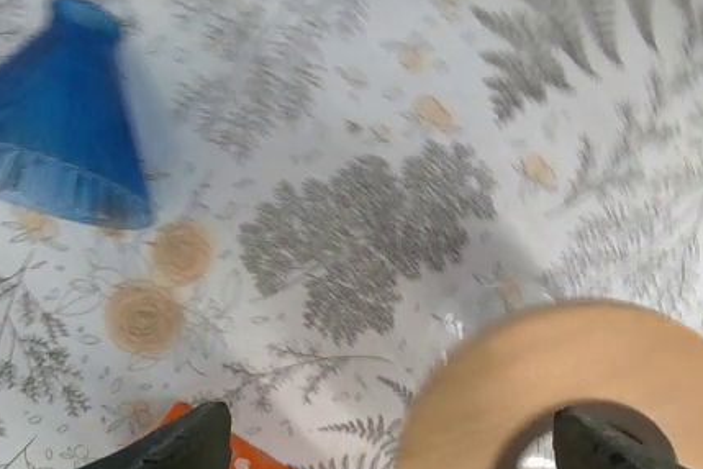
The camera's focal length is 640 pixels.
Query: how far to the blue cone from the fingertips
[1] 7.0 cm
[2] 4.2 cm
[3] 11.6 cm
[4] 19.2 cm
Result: [4] 19.2 cm
